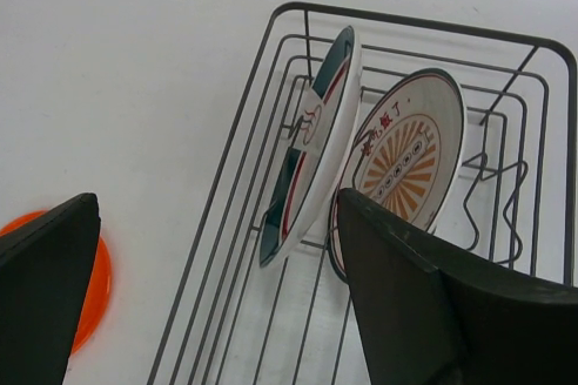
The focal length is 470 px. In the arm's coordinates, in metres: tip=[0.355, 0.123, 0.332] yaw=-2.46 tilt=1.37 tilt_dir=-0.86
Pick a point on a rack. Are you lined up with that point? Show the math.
Rack: at (261, 342)
Going straight down, the gripper lands at: (278, 322)
Error right in the image ≈ -0.015 m
Error up in the image ≈ -0.016 m
Image right, in the arm's axes = (cos(yaw), sin(yaw)) = (cos(-2.46), sin(-2.46)) = (-0.777, -0.630)
Image up, in the arm's axes = (-sin(yaw), cos(yaw)) = (0.630, -0.777)
Move = error right * image right + error up * image up = -0.015 * (-0.777, -0.630) + (-0.016) * (0.630, -0.777) = (0.002, 0.022) m
New position = tip + move = (0.355, 0.123) + (0.002, 0.022) = (0.357, 0.145) m
Length of the move = sqrt(0.002^2 + 0.022^2) = 0.022 m
Lined up (within 0.02 m)? 0.022 >= 0.02, so no
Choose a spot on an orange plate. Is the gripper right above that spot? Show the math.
Orange plate: at (99, 286)
Going straight down, the gripper lands at: (278, 322)
Error right in the image ≈ -0.166 m
Error up in the image ≈ 0.035 m
Image right, in the arm's axes = (cos(yaw), sin(yaw)) = (cos(-2.46), sin(-2.46)) = (-0.777, -0.630)
Image up, in the arm's axes = (-sin(yaw), cos(yaw)) = (0.630, -0.777)
Move = error right * image right + error up * image up = -0.166 * (-0.777, -0.630) + 0.035 * (0.630, -0.777) = (0.151, 0.077) m
New position = tip + move = (0.355, 0.123) + (0.151, 0.077) = (0.506, 0.200) m
Length of the move = sqrt(0.151^2 + 0.077^2) = 0.169 m
Lined up (within 0.02 m)? 0.169 >= 0.02, so no
